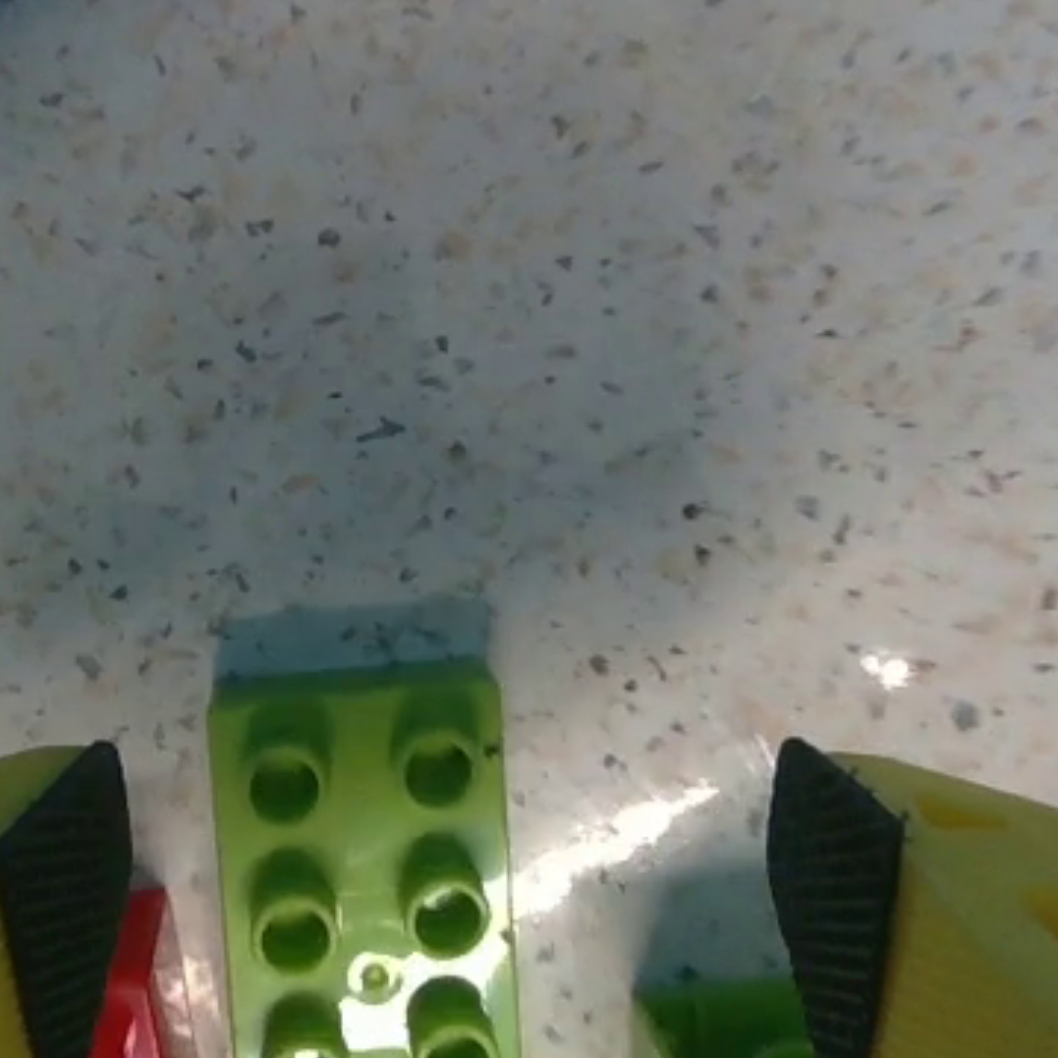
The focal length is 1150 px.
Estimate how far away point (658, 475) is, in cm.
13.5
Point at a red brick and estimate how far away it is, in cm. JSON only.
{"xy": [148, 1009], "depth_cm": 11.7}
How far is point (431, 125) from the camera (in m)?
0.130
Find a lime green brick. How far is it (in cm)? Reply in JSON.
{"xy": [363, 862], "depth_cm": 12.2}
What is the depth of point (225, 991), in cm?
13.2
